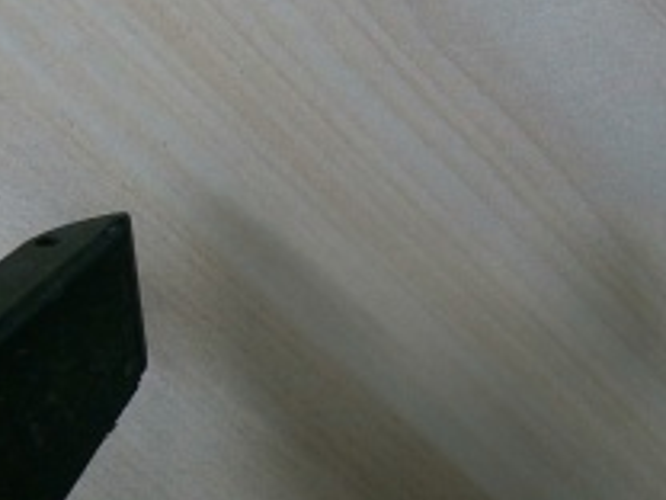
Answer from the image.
[request] Of the surface at <27, 331> and the surface at <661, 72>, which lies nearer to the camera?
[reply] The surface at <27, 331>.
[request] How far is the surface at <270, 75> from where the picture was taken in centimetres?
[reply] Approximately 11.2cm.
[request] dist the surface at <437, 344> to the surface at <270, 75> in centimetres?
[reply] Approximately 5.2cm.
[request] What is the depth value of the surface at <437, 344> in centimetres?
[reply] Approximately 11.5cm.
[request] I want to know how far the surface at <27, 331> is from the surface at <661, 72>. Answer in centimetres.
[reply] Approximately 10.0cm.
[request] What's the depth of the surface at <276, 447> in this frame in centimetres?
[reply] Approximately 11.7cm.
[request] Guess how far the surface at <392, 145> is from the lens. Answer in centimetres.
[reply] Approximately 11.3cm.
